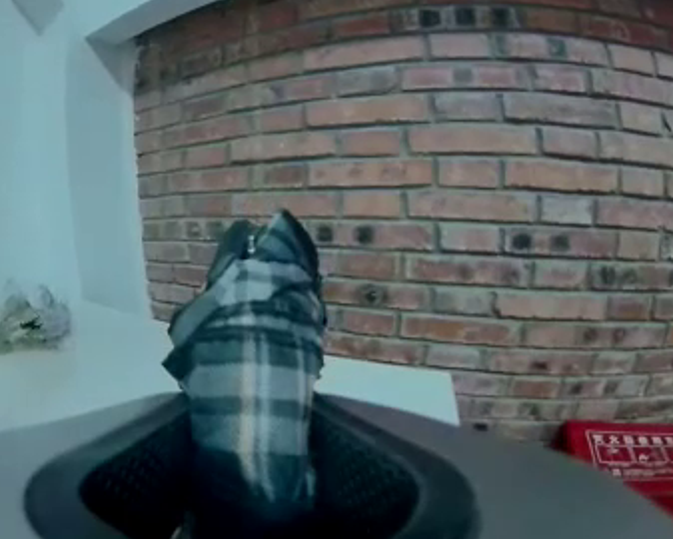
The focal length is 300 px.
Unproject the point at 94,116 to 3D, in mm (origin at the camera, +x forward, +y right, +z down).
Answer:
(519, -567, -378)

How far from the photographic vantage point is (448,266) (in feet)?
1.94

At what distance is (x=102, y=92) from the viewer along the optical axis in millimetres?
527

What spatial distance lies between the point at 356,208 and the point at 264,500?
0.55 m

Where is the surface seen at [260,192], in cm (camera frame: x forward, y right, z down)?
(62.0, -15.8, -16.6)

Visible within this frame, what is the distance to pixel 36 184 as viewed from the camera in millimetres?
495

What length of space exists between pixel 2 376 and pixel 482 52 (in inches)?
38.04

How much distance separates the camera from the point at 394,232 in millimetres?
594

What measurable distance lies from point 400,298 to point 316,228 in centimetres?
21.8

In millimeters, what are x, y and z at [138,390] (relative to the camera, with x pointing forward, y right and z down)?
(316, -242, 162)

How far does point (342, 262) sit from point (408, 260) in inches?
5.07

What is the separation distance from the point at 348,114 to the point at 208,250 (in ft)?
1.44

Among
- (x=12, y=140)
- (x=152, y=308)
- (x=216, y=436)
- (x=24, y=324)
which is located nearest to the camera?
(x=216, y=436)

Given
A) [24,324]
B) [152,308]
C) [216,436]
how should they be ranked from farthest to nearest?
[152,308] → [24,324] → [216,436]

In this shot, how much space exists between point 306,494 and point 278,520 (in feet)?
0.04

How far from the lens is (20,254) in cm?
47.3

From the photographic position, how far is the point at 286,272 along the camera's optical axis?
0.330ft

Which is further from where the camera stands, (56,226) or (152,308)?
(152,308)

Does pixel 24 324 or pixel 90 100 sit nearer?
pixel 24 324

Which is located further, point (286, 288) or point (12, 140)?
point (12, 140)

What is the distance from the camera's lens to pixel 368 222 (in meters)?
0.60

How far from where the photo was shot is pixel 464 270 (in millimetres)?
588

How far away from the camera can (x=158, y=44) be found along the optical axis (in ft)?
1.86
